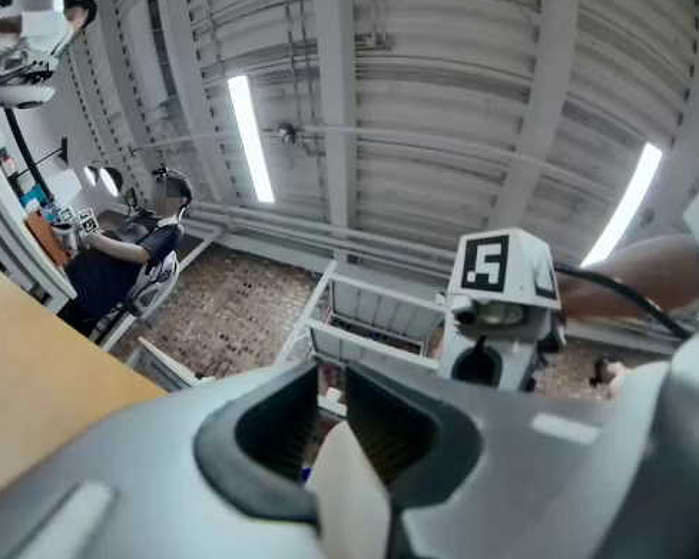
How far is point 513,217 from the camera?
1576 millimetres

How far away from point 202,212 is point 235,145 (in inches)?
43.74

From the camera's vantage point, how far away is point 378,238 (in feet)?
6.428

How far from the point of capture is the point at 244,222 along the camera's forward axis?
236.8cm

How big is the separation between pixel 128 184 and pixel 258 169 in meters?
3.170

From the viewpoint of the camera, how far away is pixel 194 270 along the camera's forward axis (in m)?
2.161

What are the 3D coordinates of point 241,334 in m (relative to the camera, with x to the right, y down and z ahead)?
(-0.953, 0.513, 1.768)

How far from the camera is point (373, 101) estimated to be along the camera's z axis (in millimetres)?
1398

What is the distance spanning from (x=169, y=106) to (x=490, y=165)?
3.405 metres

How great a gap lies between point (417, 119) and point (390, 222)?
3.432ft

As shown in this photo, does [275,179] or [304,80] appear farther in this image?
[275,179]

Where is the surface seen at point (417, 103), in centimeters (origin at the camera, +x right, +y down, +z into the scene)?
(56.4, -131.9, 133.9)

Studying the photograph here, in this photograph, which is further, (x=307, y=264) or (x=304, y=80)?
(x=307, y=264)

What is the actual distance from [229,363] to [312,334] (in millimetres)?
800

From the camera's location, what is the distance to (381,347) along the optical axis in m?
1.215

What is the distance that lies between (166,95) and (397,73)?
2.218 meters

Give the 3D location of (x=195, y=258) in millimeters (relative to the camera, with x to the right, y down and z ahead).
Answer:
(-1902, -232, 2268)

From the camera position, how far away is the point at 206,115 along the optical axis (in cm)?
159.7

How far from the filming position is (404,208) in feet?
6.800

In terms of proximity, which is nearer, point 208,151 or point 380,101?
point 380,101

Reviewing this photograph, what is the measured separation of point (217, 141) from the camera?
1837 mm
